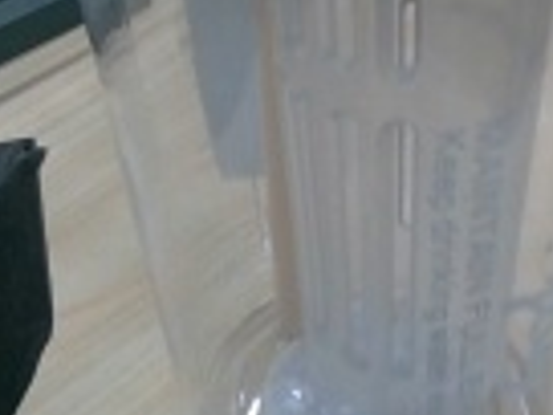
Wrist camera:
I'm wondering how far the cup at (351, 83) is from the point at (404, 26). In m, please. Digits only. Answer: 0.009
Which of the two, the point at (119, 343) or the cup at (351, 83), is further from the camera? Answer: point at (119, 343)
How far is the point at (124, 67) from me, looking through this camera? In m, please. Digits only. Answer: 0.110
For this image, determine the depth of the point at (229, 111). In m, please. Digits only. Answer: 0.107
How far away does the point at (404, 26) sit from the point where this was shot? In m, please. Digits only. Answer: 0.094
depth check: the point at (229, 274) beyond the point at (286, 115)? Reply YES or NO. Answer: YES
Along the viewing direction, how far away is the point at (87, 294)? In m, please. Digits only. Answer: 0.213
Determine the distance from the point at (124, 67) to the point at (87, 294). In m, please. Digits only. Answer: 0.112
